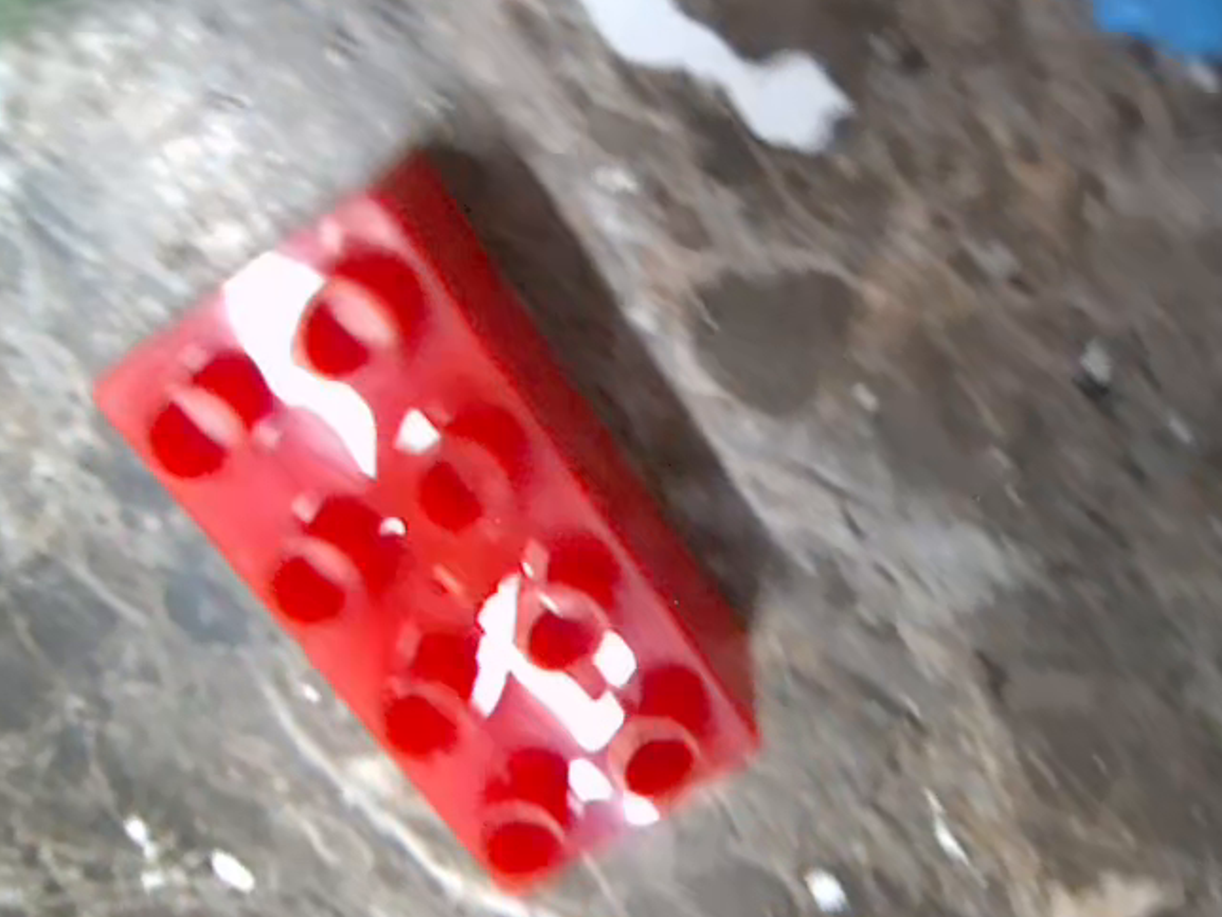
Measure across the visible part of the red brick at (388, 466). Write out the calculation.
Physical size ≈ 6.2 cm
Edges: (250, 263), (632, 826)
Size in pixels = sqrt((632 - 250)^2 + (826 - 263)^2) = 680 px
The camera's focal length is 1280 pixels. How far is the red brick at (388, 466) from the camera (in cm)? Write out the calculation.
Depth = focal length * physical size / size in pixels = 1280 * 6.2 / 680 = 11.7 cm
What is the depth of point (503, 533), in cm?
11.6
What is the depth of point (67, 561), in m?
0.137
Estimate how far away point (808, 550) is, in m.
0.141
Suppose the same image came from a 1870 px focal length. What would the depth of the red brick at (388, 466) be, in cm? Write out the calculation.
Depth = focal length * physical size / size in pixels = 1870 * 6.2 / 680 = 17.1 cm
